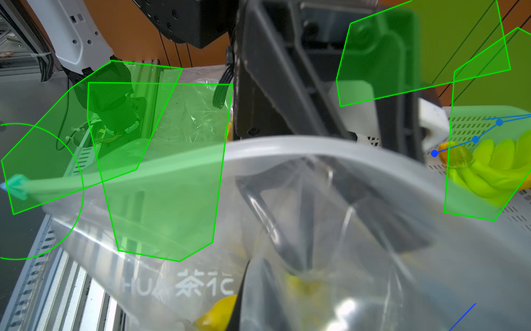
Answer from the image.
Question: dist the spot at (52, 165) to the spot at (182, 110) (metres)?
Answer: Approximately 0.271 m.

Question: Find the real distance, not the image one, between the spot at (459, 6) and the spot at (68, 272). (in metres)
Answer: The distance is about 0.902 m.

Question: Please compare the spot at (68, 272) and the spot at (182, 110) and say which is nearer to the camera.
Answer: The spot at (68, 272) is closest.

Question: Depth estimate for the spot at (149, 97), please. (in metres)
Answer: Estimated at 0.507 m.

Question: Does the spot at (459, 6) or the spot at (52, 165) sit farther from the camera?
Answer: I'd go with the spot at (459, 6).

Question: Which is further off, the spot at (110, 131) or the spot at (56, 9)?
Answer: The spot at (110, 131).

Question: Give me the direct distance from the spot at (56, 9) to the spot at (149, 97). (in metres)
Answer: Approximately 0.265 m.

